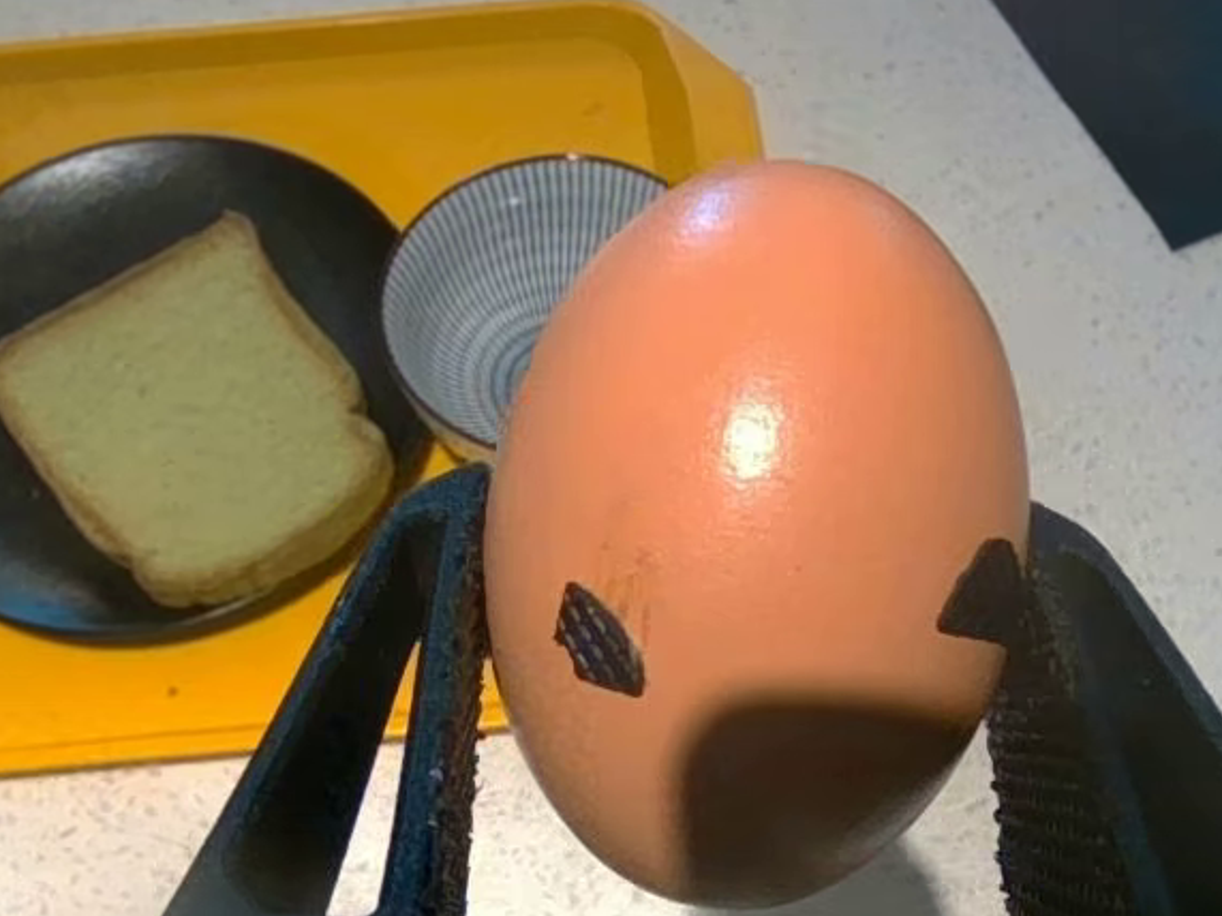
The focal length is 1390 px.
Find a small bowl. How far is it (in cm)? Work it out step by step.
Pixel: (499, 242)
Opposite edges: (411, 400), (571, 154)
Apparent size = sqrt((571 - 411)**2 + (400 - 154)**2) = 293 px
Physical size ~ 10.2 cm
Distance from the camera = focal length * physical size / apparent size = 1390 * 10.2 / 293 = 48.4 cm
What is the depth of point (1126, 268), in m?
0.53
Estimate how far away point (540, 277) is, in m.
0.49
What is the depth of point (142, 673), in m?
0.46
